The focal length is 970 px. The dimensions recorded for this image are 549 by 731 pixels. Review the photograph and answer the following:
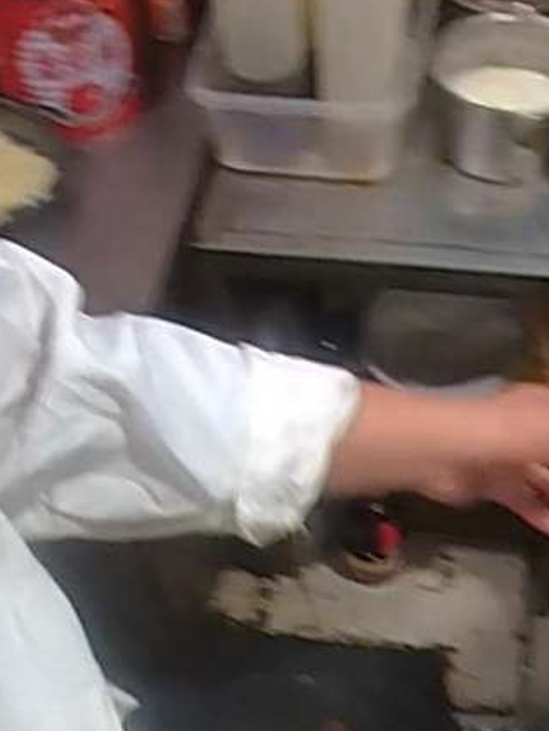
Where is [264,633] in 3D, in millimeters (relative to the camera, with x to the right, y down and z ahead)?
(-17, 432, 1530)

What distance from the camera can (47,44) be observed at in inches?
37.23

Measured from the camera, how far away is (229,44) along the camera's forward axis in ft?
2.913

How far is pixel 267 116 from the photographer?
0.926 metres

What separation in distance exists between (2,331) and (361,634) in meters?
1.205

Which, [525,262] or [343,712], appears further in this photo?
[343,712]

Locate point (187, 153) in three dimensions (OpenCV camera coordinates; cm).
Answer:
(-8.9, -21.7, 102.3)

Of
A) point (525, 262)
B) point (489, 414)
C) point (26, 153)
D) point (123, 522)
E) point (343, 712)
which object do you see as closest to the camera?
point (123, 522)

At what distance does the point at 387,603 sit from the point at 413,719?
0.195 meters

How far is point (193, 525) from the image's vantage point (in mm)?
501

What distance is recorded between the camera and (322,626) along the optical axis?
5.019ft

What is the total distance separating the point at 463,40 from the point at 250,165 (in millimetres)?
252

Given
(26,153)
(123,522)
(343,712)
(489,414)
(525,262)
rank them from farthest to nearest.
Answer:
(343,712) > (26,153) > (525,262) > (489,414) > (123,522)

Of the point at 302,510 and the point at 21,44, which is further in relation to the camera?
the point at 21,44

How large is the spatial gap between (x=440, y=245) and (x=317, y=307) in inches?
5.71

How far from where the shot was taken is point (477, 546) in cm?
157.5

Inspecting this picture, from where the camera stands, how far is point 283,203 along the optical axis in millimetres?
963

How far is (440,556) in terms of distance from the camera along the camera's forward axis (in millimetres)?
1574

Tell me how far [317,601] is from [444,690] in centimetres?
24.4

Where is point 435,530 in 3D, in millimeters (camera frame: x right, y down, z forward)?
(269, 276, 1591)

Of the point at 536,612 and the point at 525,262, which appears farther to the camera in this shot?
the point at 536,612

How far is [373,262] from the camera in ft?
3.016

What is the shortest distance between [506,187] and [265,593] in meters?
0.847
